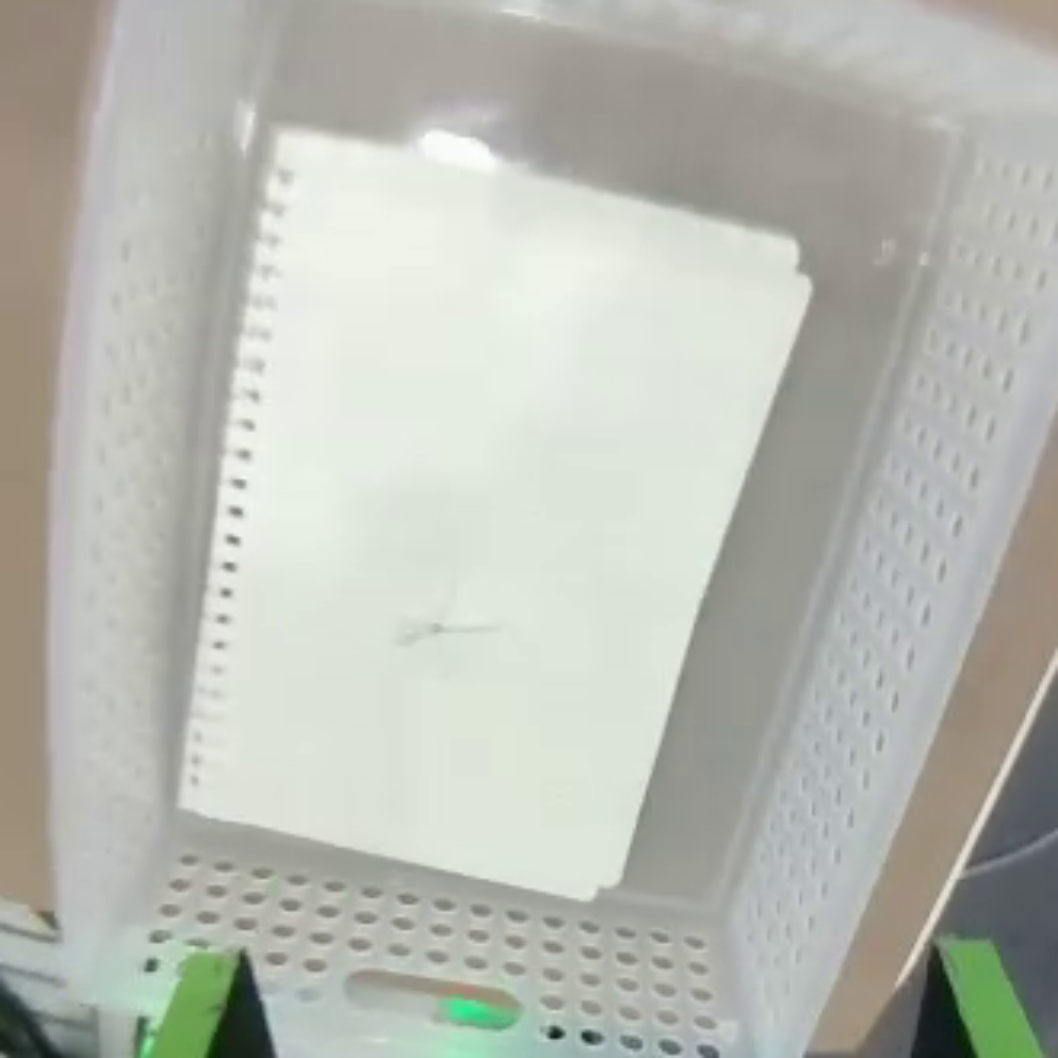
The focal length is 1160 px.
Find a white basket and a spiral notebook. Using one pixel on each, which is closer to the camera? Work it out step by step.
White basket: at (733, 68), depth ~ 26.6 cm
Spiral notebook: at (506, 378), depth ~ 29.9 cm
Compare the depths: 26.6 < 29.9
Closer to the camera: white basket
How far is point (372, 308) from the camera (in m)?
0.285
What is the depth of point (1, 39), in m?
0.236
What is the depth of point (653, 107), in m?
0.270
